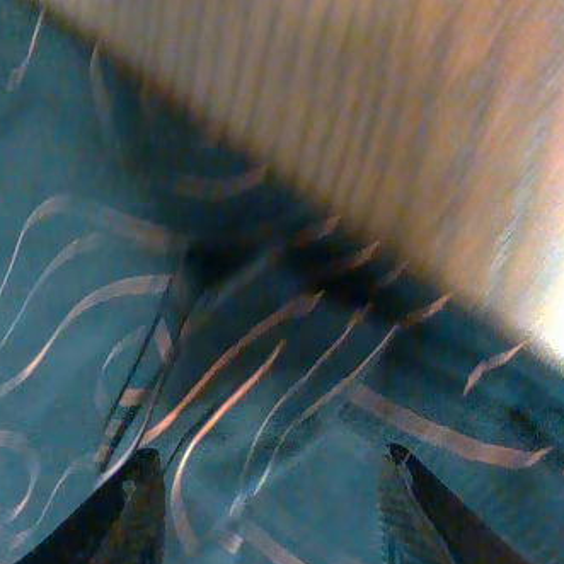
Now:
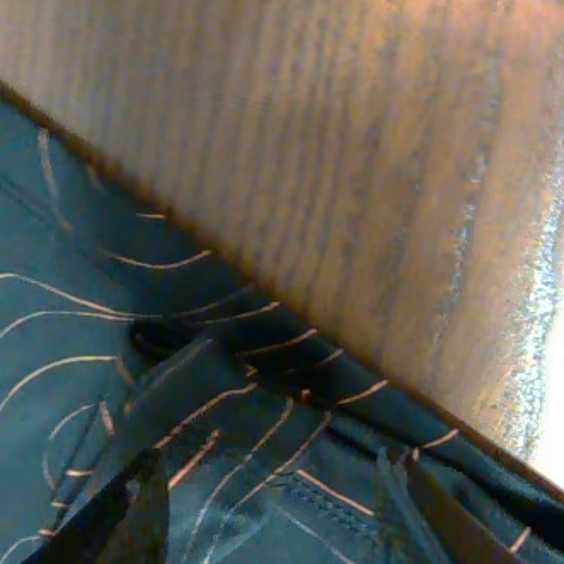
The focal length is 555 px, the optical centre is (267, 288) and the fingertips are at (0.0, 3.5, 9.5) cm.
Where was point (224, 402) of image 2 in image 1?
[286, 321]
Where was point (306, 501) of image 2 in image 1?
[364, 419]
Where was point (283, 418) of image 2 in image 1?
[343, 336]
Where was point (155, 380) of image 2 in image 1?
[214, 300]
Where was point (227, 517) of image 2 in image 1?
[284, 435]
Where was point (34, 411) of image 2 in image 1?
[91, 333]
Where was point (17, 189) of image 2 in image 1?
[67, 115]
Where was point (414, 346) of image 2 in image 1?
[481, 257]
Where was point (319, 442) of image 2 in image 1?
[378, 360]
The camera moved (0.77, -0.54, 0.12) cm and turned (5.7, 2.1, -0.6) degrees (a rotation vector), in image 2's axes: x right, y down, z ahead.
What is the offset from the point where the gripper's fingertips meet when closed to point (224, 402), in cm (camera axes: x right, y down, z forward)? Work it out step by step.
In image 1: (286, 321)
Lens distortion: small
Without the rotation = (286, 321) rotated by (-5.7, -2.1, 0.6) degrees = (265, 377)
Parallax in x = 265 - 224 = 41 px
Pixels from centre = 265 - 267 = -2 px
Depth = (focal length * move right - pixels from centre * move ahead) / parallax = (555 * 0.77 - (-2) * 0.12) / 41 = (427.35 - (-0.24)) / 41 = 427.59 / 41 = 10.4 cm
Right of the camera = (x - centre x) * depth / focal length = (224 - 267) * 10.4 / 555 = -0.8 cm
Down from the camera = (y - centre y) * depth / focal length = (402 - 288) * 10.4 / 555 = 2.1 cm
From the fingertips = (right, down, depth) - fingertips = (-0.8, 2.1, 10.4) - (0.0, 3.5, 9.5) = (-0.8, -1.4, 0.9) cm
Would the fingertips close on that exact spot? maybe
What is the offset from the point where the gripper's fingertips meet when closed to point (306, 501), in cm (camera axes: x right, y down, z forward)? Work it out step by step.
In image 1: (364, 419)
Lens distortion: small
Without the rotation = (364, 419) rotated by (-5.7, -2.1, 0.6) degrees = (344, 479)
Parallax in x = 344 - 306 = 38 px
Pixels from centre = 344 - 267 = 77 px
Depth = (focal length * move right - pixels from centre * move ahead) / parallax = (555 * 0.77 - 77 * 0.12) / 38 = (427.35 - 9.24) / 38 = 418.11 / 38 = 11.0 cm
Right of the camera = (x - centre x) * depth / focal length = (306 - 267) * 11.0 / 555 = 0.8 cm
Down from the camera = (y - centre y) * depth / focal length = (501 - 288) * 11.0 / 555 = 4.2 cm
From the fingertips = (right, down, depth) - fingertips = (0.8, 4.2, 11.0) - (0.0, 3.5, 9.5) = (0.8, 0.7, 1.5) cm
Would the fingertips close on that exact spot? maybe
